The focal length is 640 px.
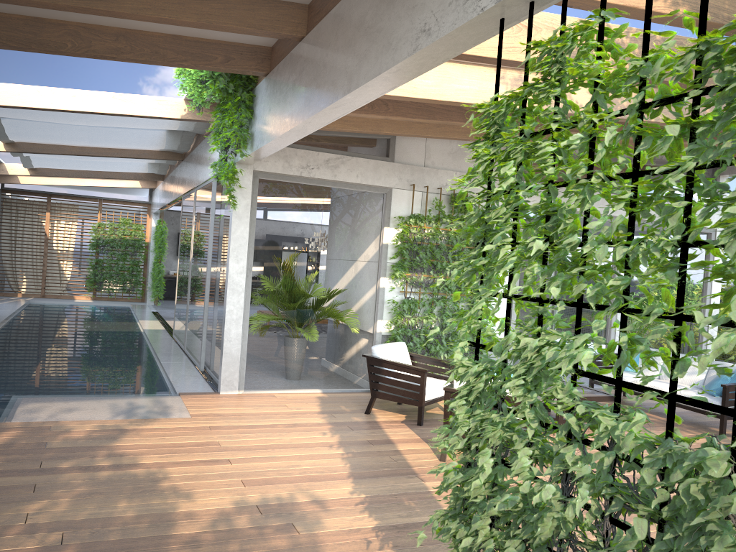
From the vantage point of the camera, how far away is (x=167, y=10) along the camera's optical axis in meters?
4.68

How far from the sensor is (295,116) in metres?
5.16

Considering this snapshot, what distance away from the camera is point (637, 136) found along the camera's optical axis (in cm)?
195

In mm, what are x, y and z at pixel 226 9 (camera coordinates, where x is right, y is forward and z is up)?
(-1080, 4847, 2025)

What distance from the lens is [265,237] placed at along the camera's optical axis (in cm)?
765

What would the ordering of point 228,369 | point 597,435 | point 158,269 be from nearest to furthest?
point 597,435, point 228,369, point 158,269

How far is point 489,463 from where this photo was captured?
2380 mm

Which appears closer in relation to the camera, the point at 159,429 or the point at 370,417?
the point at 159,429

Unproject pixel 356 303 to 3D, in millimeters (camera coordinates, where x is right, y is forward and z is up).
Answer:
(-142, 8147, -354)

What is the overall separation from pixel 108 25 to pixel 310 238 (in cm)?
326

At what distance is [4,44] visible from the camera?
17.4 feet

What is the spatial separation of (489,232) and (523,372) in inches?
24.9

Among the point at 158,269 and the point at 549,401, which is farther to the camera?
the point at 158,269

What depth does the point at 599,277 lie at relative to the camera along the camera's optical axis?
2107 millimetres

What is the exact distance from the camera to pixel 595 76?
2082 millimetres

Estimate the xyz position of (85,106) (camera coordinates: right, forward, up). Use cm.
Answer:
(-352, 795, 211)

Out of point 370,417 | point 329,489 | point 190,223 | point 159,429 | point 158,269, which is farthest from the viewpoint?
point 158,269

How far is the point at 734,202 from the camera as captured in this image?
5.42ft

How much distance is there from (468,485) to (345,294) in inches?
223

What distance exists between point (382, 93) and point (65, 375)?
6.41 m

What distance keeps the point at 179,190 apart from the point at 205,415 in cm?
731

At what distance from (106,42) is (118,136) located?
5.43 meters

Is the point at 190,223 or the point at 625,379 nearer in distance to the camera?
the point at 625,379
